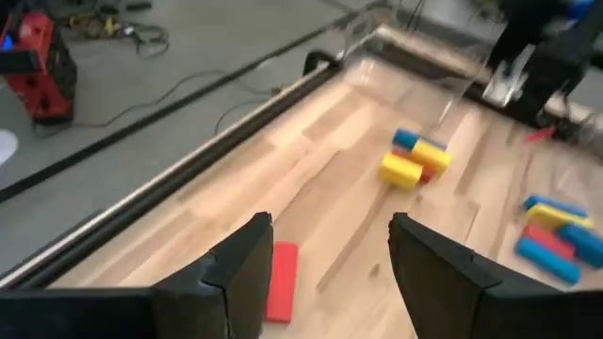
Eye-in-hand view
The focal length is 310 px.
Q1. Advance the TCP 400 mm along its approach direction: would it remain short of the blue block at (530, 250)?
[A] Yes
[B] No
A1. [B]

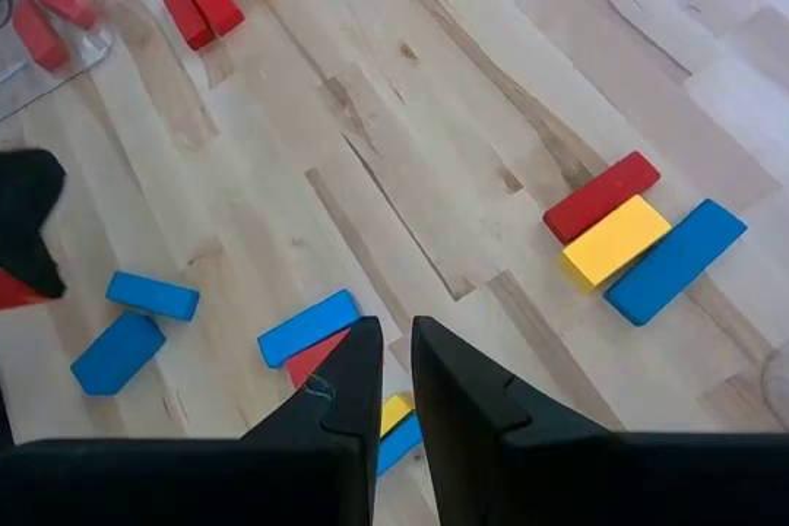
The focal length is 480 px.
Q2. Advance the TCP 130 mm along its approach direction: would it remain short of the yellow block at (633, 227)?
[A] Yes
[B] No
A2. [A]

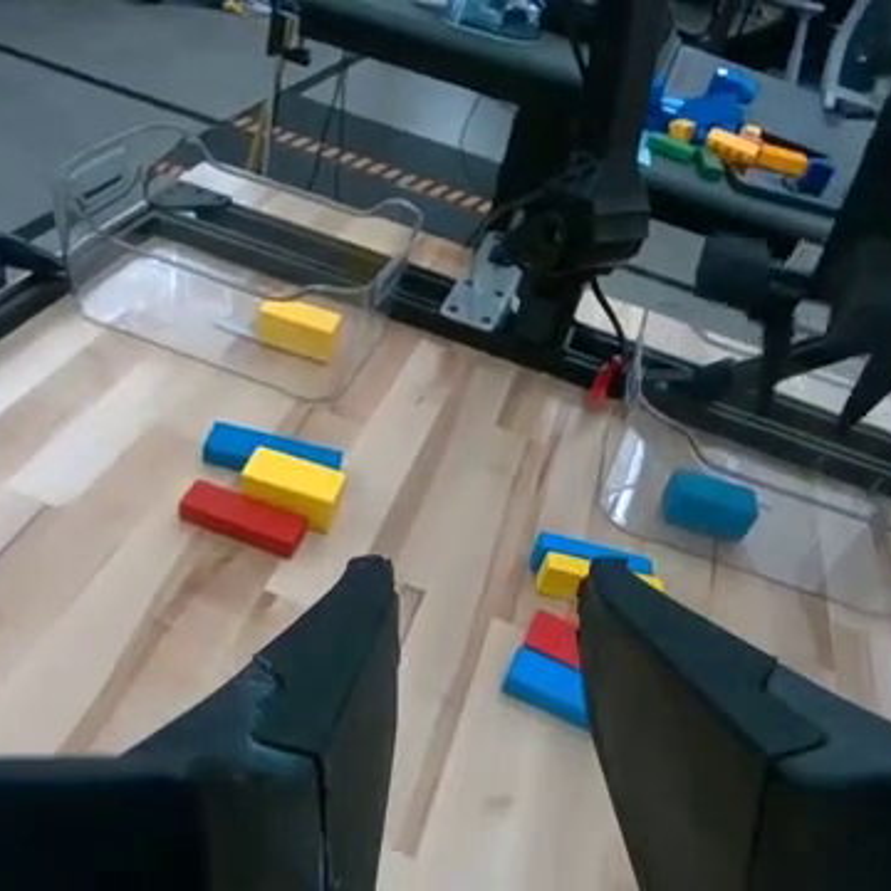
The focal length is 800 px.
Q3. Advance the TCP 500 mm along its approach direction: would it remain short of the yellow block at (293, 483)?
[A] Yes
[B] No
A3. [B]

